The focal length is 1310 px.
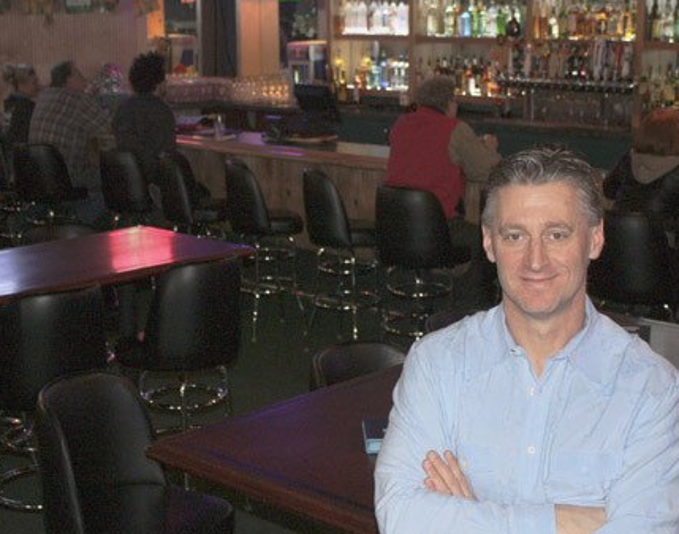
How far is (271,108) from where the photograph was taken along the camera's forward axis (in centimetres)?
1122

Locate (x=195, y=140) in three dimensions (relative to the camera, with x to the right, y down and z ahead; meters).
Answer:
(-1.05, -0.92, 9.53)

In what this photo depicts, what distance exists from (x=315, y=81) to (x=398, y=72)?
87 centimetres

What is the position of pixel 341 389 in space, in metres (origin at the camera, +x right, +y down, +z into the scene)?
(0.00, 0.34, 3.63)

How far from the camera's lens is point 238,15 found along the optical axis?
43.5 feet

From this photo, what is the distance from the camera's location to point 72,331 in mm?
4625

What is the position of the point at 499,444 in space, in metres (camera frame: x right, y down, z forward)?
(0.26, 0.29, 2.16)

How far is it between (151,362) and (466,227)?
127 inches

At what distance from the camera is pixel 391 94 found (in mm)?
11713

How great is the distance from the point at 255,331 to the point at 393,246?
4.05ft

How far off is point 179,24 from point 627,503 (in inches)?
481

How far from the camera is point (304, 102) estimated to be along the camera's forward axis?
1047 cm

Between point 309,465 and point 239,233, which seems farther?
point 239,233

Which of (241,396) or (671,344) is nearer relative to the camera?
(671,344)

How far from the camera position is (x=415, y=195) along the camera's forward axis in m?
6.43

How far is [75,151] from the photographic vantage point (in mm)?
8727

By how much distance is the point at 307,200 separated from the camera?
6979 millimetres

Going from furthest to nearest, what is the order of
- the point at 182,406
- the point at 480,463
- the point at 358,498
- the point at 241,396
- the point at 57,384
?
the point at 241,396 → the point at 182,406 → the point at 57,384 → the point at 358,498 → the point at 480,463

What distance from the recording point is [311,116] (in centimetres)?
932

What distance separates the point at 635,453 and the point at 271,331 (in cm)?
553

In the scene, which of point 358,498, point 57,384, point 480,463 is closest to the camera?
point 480,463

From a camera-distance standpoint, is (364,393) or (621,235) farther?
(621,235)

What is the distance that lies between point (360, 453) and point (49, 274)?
234 cm
